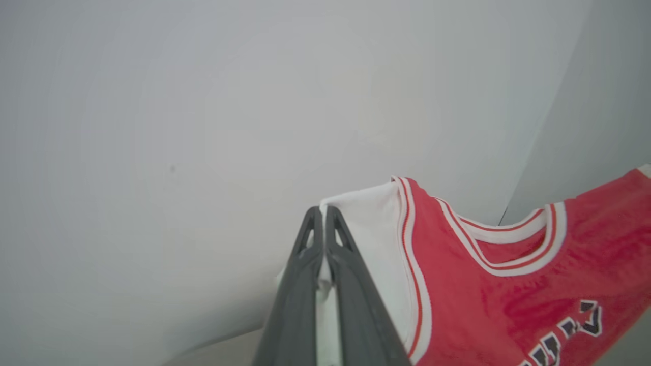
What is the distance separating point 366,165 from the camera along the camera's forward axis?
47.0cm

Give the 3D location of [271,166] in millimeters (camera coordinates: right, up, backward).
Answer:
(-87, 17, -413)

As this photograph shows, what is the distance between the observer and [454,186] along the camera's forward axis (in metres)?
0.58

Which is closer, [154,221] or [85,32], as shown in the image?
[85,32]

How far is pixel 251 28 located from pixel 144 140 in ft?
0.69

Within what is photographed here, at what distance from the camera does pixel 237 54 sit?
32.3cm

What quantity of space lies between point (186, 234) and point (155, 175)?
121 millimetres

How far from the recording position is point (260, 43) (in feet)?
1.07

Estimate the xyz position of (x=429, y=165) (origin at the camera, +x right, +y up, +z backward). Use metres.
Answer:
(0.218, 0.024, -0.519)

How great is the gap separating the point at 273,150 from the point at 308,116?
7.7 centimetres

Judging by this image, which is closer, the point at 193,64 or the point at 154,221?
the point at 193,64

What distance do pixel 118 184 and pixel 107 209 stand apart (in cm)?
4.7

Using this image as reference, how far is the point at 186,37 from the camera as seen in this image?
0.978 feet

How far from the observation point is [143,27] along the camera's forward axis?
0.923 ft

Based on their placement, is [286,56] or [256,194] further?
[256,194]

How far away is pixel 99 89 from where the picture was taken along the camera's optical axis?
29.6cm

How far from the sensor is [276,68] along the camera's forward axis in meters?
0.35

